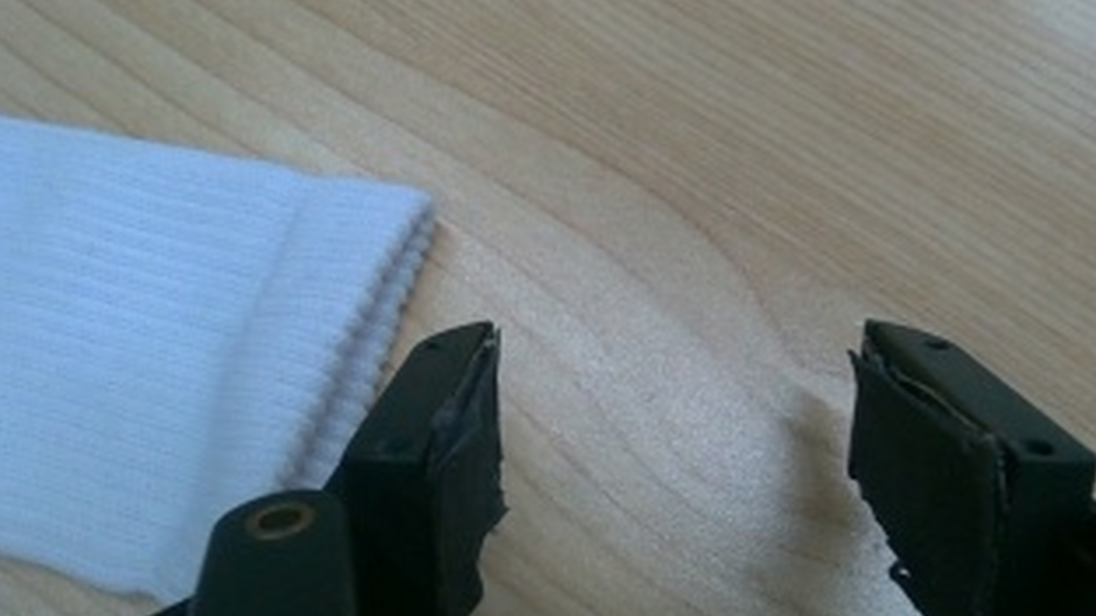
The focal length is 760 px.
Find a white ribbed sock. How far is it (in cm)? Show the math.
Position in the image: (134, 292)
Edge pixels: (45, 560), (150, 146)
Size in the image = √((150 - 45)² + (560 - 146)²) = 427 px
Physical size ≈ 7.1 cm
Depth = focal length × physical size / size in the image = 760 × 7.1 / 427 = 12.6 cm
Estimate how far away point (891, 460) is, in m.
0.086
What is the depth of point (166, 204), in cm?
13.2
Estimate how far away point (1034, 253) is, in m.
0.130
